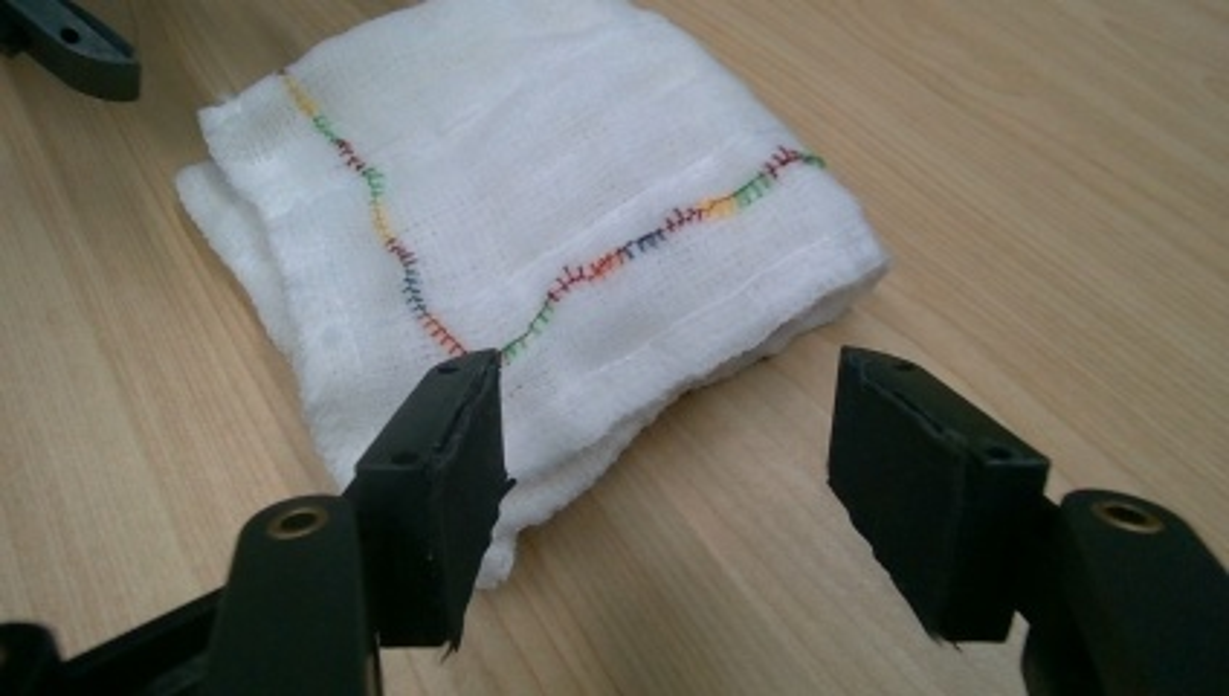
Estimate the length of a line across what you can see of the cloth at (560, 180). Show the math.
Physical size ≈ 12.3 cm
Endpoints: (303, 384), (712, 61)
Apparent size = √((712 - 303)² + (384 - 61)²) = 521 px
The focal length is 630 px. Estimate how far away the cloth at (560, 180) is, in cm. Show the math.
Depth = focal length · physical size / apparent size = 630 · 12.3 / 521 = 14.9 cm
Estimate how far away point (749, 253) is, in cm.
13.6
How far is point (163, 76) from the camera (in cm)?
20.3
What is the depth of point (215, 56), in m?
0.209
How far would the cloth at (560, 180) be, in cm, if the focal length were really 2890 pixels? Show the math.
Depth = focal length · physical size / apparent size = 2890 · 12.3 / 521 = 68.2 cm
